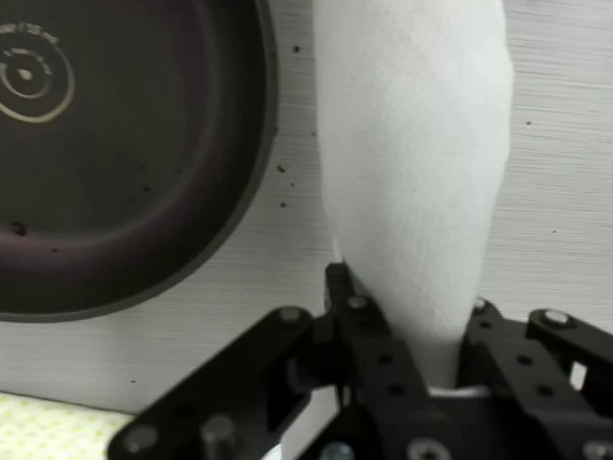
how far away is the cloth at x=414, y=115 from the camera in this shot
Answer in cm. 12.6 cm
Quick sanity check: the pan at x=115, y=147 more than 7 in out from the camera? yes
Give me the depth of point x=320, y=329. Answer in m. 0.122 m
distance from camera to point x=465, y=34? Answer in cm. 12.7 cm
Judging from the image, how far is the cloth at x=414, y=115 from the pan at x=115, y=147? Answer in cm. 25.6 cm
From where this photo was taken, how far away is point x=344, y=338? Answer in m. 0.114 m
